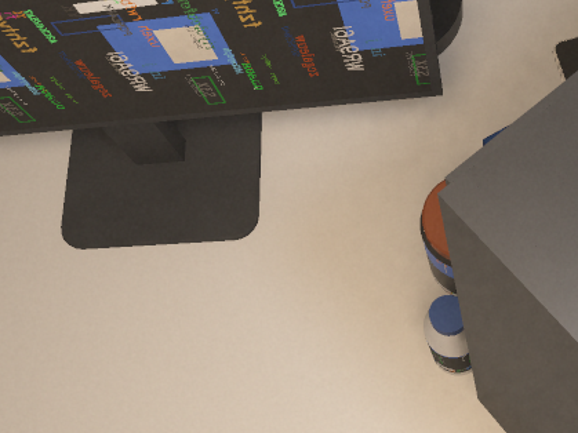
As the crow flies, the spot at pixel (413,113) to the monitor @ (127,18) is 355 mm.
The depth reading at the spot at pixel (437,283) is 845 mm.
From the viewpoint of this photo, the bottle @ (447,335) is 704 mm away.
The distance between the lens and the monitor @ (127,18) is 675 mm.
